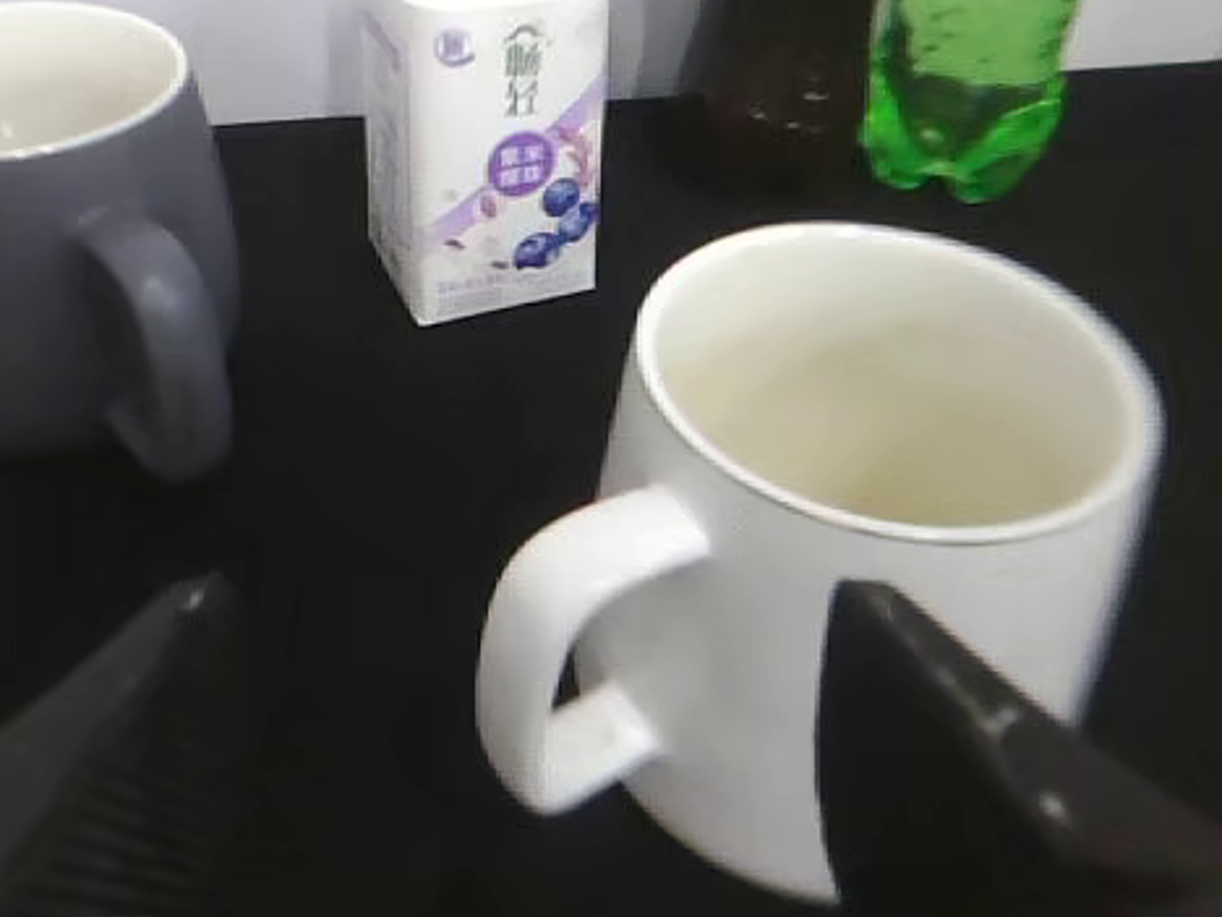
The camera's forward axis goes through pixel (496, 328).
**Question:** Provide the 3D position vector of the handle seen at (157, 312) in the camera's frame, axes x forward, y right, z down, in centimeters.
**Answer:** 25.2, -6.6, -0.3

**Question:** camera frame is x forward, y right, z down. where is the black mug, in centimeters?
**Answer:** 25.9, -9.4, -2.6

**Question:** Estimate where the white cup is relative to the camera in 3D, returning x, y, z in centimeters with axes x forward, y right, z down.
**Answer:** 22.2, 8.2, 2.2

